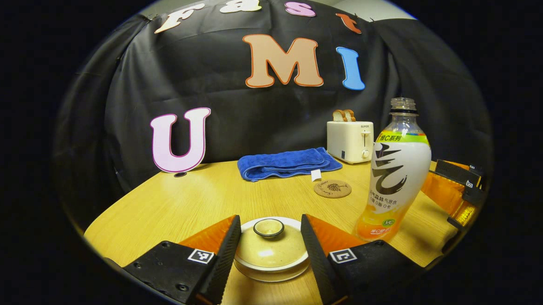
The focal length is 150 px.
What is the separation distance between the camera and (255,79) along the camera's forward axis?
0.53 meters

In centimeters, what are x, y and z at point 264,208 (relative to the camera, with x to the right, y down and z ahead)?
(-1.4, 12.1, 26.4)

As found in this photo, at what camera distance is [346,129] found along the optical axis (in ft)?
1.43

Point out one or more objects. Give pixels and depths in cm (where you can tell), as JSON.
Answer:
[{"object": "cup", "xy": [272, 270]}, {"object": "lid", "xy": [271, 247], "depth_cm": 10.4}, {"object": "table", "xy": [169, 205], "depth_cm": 26.0}]

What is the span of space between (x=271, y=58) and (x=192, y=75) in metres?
0.35

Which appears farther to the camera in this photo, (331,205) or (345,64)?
(345,64)

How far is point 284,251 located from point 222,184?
1.081 feet

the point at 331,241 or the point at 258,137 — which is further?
the point at 258,137

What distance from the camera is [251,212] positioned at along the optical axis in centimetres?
25.2

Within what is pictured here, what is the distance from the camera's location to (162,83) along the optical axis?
0.47 meters

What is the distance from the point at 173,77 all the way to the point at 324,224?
0.75 m

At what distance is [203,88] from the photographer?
0.52 metres

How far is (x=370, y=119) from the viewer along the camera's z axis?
575 millimetres

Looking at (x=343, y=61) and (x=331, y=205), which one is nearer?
(x=331, y=205)

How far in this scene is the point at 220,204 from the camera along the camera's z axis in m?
0.28

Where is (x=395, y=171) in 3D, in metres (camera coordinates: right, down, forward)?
(0.097, 0.017, 0.085)

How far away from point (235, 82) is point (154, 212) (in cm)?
57.0

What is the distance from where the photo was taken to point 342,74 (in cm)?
53.5
